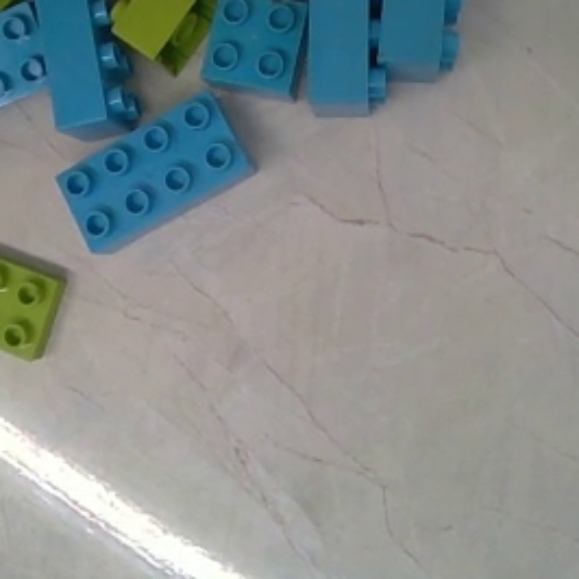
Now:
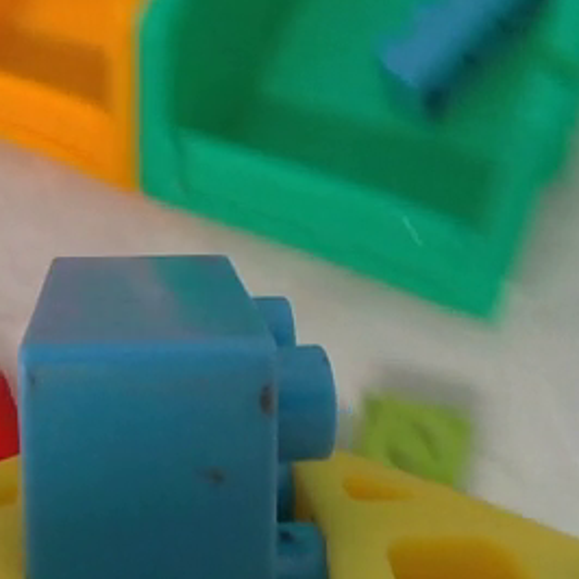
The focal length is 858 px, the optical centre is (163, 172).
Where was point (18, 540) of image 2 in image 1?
on the gripper
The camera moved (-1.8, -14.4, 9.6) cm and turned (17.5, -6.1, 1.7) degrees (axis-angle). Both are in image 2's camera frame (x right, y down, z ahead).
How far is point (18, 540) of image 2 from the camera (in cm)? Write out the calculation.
Match in image 1: it moves with the camera, so can't triangulate
Estimated depth: about 7.0 cm
